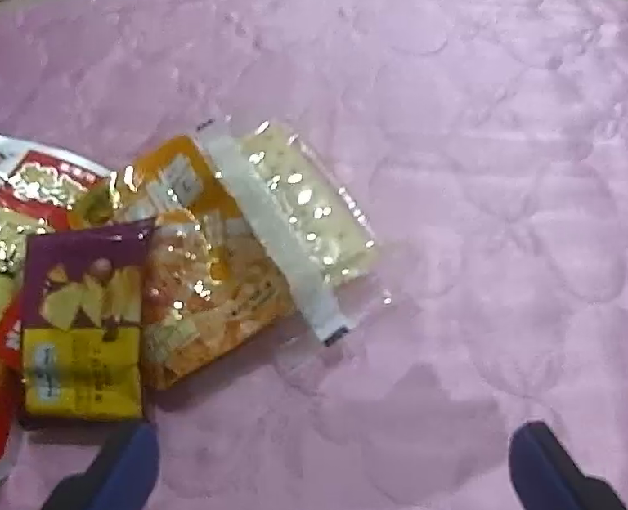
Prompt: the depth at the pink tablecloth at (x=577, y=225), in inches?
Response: Close to 7 inches.

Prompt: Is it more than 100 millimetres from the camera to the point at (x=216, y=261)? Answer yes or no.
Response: yes

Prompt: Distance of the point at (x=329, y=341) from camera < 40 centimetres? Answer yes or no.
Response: yes

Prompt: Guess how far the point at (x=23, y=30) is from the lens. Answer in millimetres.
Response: Its depth is about 315 millimetres.

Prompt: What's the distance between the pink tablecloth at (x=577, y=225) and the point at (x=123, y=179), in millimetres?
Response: Around 187 millimetres, point to point.

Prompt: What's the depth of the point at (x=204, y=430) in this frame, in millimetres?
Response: Close to 156 millimetres.

